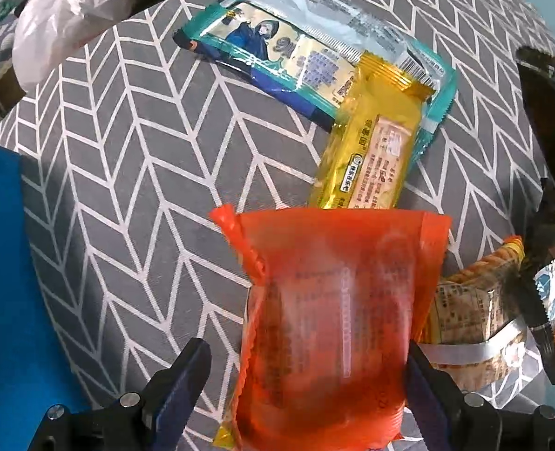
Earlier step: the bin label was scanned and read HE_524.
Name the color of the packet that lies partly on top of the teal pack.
Yellow
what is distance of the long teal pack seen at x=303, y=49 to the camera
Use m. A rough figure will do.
About 0.15 m.
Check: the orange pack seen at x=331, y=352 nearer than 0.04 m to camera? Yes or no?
No.
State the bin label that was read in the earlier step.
The bin label read HE_524.
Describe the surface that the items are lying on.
Grey surface with white chevron lines
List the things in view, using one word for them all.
Packets
